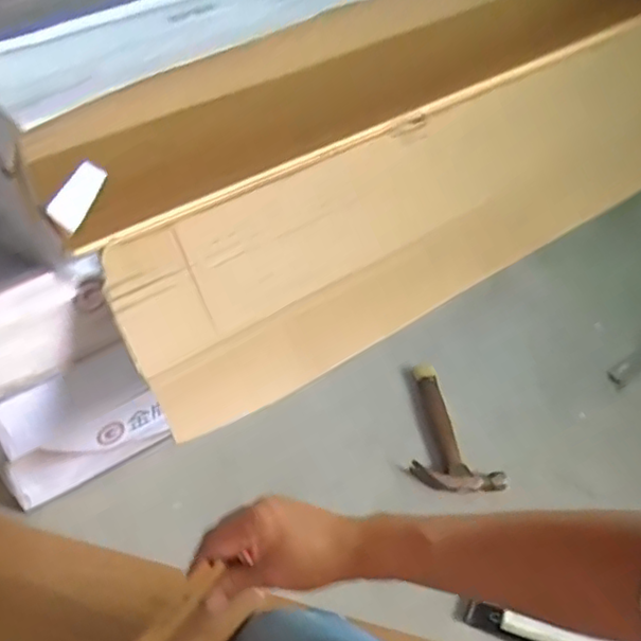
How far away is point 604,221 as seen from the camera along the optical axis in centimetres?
148.4

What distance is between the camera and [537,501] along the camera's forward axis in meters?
1.102

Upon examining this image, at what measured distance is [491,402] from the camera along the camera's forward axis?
4.022 feet

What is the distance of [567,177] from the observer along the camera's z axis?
128.9 cm

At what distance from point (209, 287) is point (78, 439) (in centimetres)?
35.2

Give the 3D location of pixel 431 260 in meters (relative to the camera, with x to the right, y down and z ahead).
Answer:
(0.166, -0.082, 1.083)

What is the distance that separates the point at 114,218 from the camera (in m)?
1.090

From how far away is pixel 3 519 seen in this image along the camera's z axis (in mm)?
906

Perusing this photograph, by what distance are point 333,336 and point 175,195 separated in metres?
0.387

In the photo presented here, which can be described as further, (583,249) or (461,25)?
(583,249)

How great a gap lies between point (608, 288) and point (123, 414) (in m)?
0.988

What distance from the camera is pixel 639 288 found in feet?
4.692

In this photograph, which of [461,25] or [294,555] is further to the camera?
[461,25]

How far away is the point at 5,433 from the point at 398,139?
27.54 inches

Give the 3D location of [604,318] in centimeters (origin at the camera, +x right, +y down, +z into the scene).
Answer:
(54.2, 1.5, 137.7)

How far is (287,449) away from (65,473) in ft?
1.192

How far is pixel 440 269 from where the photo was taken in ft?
3.590

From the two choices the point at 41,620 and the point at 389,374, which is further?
the point at 389,374

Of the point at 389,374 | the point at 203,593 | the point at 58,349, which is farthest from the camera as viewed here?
the point at 389,374

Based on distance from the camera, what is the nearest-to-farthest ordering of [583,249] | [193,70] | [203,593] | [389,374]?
[203,593] → [193,70] → [389,374] → [583,249]

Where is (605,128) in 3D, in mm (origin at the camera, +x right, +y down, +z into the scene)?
(478, -310, 1284)

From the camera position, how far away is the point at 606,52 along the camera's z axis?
1.206 meters

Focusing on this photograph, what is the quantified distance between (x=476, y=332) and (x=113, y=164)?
726 millimetres
